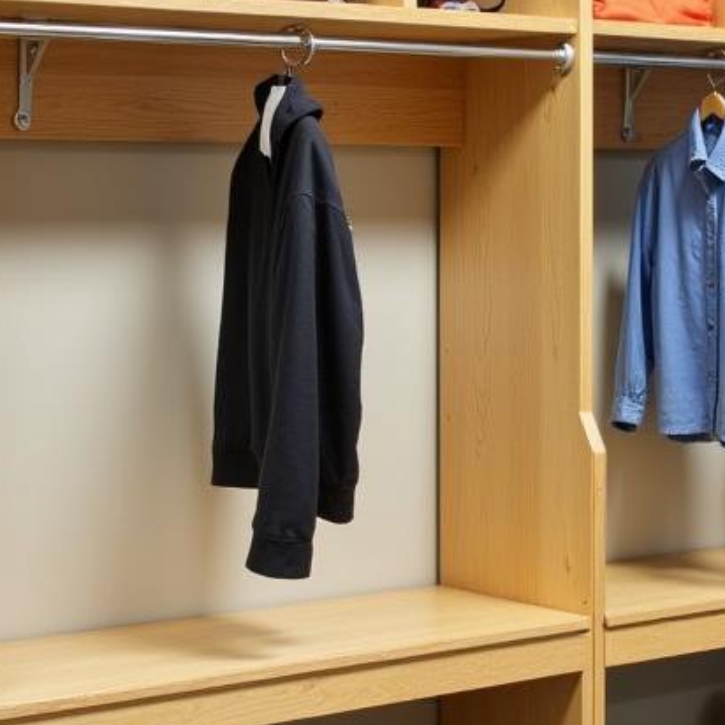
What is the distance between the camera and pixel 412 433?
4340mm

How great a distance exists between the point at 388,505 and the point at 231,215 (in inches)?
31.0

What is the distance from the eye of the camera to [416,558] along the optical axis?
4347 mm

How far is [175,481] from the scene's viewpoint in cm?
400

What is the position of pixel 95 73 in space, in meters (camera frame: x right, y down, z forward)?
(-0.46, -0.50, 3.83)

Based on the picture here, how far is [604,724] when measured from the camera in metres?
4.21

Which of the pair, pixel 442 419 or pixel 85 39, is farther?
pixel 442 419

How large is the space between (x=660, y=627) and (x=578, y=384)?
1.69 ft

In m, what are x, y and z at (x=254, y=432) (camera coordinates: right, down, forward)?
(-0.18, 0.12, 3.71)

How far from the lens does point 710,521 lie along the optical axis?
4.86m

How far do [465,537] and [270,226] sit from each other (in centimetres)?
90

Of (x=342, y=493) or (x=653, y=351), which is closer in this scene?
(x=342, y=493)

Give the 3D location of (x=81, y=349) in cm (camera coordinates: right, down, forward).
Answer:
(-49, -2, 389)

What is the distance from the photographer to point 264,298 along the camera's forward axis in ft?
12.1

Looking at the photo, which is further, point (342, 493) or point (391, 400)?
point (391, 400)

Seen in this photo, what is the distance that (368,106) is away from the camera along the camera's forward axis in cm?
416

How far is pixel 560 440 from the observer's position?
13.2 feet

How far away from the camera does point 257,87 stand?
3811 mm

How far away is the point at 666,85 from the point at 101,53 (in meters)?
1.36

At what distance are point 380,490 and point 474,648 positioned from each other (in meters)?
0.56

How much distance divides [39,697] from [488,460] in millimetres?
1204
